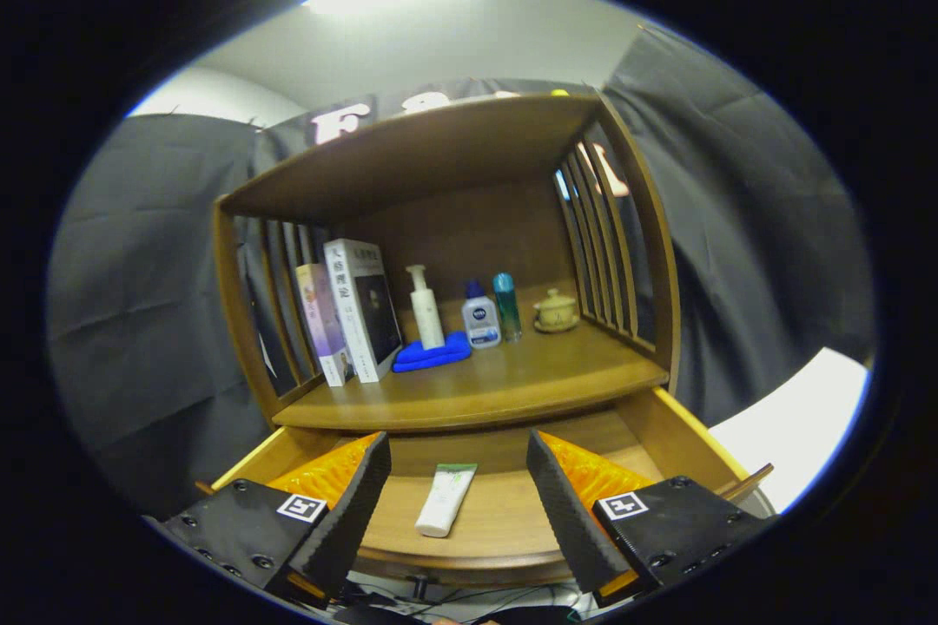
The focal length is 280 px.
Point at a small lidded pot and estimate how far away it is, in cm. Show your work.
Position in the image: (556, 312)
Edges: (534, 310), (577, 310)
Size in the image = 577 - 534 = 43 px
Physical size ~ 8.0 cm
Distance from the camera = focal length * physical size / size in the image = 280 * 8.0 / 43 = 52.1 cm
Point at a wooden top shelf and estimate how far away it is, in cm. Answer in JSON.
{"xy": [421, 151], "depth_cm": 33.5}
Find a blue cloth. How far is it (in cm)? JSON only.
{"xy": [432, 355], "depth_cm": 47.2}
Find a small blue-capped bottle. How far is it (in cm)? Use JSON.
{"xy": [481, 319], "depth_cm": 50.4}
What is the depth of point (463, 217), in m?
0.58
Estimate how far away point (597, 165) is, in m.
0.31
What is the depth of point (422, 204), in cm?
58.2
